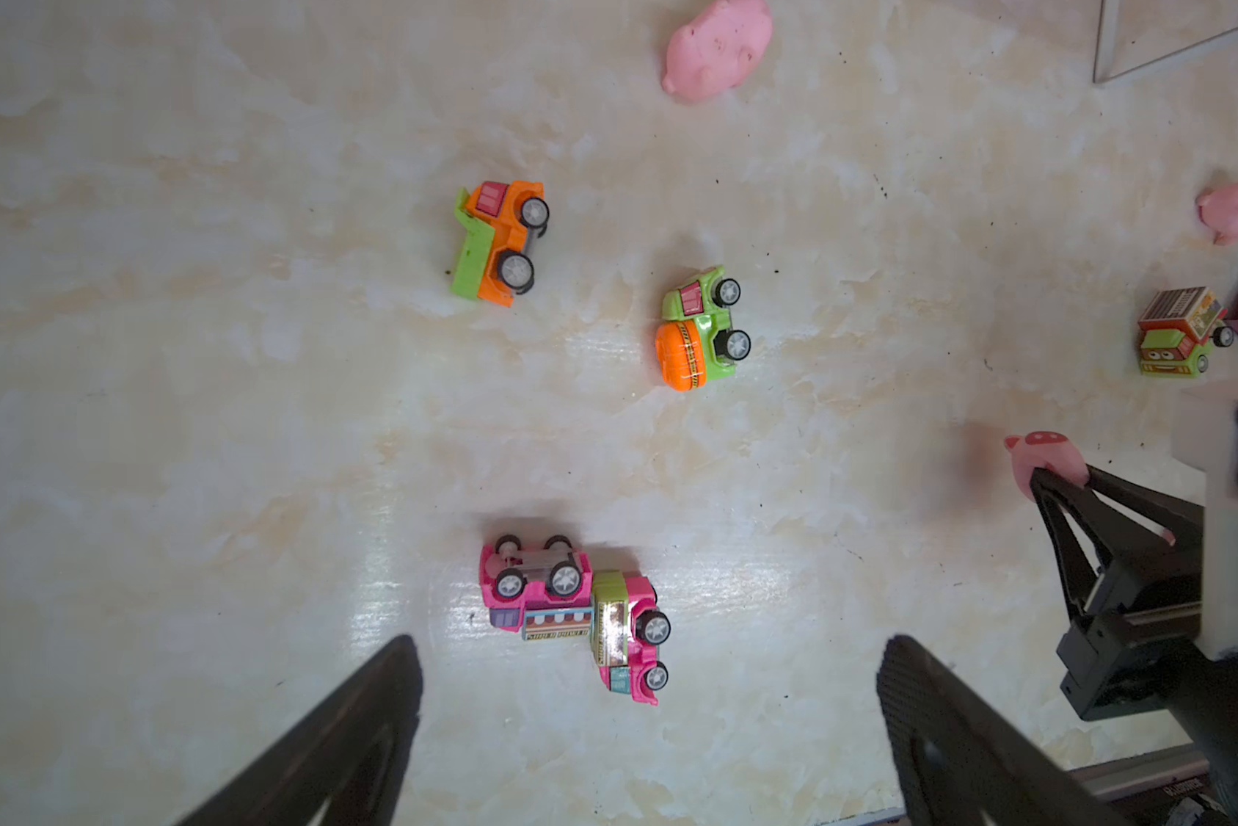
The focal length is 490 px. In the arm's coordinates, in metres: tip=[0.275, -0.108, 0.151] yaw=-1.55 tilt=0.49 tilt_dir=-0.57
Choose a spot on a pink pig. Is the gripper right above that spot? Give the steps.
Pink pig: pixel (715, 51)
Going straight down, the gripper lands at: (561, 473)
Gap right in the picture ≈ 0.064 m
Gap up in the picture ≈ 0.173 m
Picture right, in the arm's axes = (cos(yaw), sin(yaw)) = (cos(-1.55), sin(-1.55)) = (0.021, -1.000)
Picture up, in the arm's axes = (-sin(yaw), cos(yaw)) = (1.000, 0.021)
Move = gap right * picture right + gap up * picture up = 0.064 * (0.021, -1.000) + 0.173 * (1.000, 0.021) = (0.174, -0.060) m
New position = tip + move = (0.275, -0.108) + (0.174, -0.060) = (0.449, -0.168) m
Length of the move = sqrt(0.174^2 + (-0.060)^2) = 0.184 m
Lined up (within 0.02 m)? 0.184 >= 0.02, so no
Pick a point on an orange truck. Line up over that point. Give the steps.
Orange truck: pixel (505, 213)
Going straight down, the gripper lands at: (561, 473)
Gap right in the picture ≈ -0.024 m
Gap up in the picture ≈ 0.103 m
Picture right, in the arm's axes = (cos(yaw), sin(yaw)) = (cos(-1.55), sin(-1.55)) = (0.021, -1.000)
Picture up, in the arm's axes = (-sin(yaw), cos(yaw)) = (1.000, 0.021)
Move = gap right * picture right + gap up * picture up = -0.024 * (0.021, -1.000) + 0.103 * (1.000, 0.021) = (0.102, 0.026) m
New position = tip + move = (0.275, -0.108) + (0.102, 0.026) = (0.377, -0.082) m
Length of the move = sqrt(0.102^2 + 0.026^2) = 0.105 m
Already lined up (within 0.02 m)? 0.105 >= 0.02, so no
